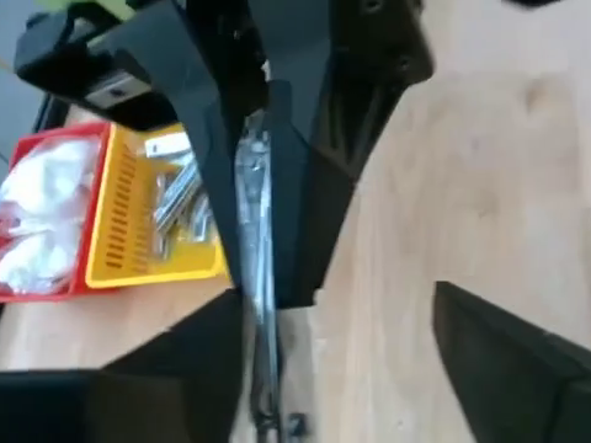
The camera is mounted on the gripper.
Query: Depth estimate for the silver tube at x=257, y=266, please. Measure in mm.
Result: ~89 millimetres
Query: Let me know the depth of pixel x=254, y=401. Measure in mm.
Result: ~87 millimetres
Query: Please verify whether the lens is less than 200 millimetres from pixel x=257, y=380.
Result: yes
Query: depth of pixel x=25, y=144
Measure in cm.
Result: ~37.6 centimetres
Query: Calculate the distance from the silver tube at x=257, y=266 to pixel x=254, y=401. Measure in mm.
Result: ~30 millimetres
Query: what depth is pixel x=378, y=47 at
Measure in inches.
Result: ~3.8 inches
